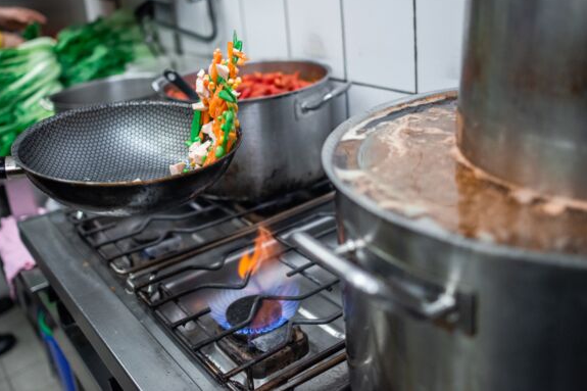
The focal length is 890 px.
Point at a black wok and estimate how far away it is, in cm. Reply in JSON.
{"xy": [104, 159], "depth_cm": 142.6}
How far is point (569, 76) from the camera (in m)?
0.995
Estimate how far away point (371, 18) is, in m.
1.606
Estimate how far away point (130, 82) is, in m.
2.141
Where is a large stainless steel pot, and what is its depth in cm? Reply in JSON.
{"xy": [281, 134], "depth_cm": 154.7}
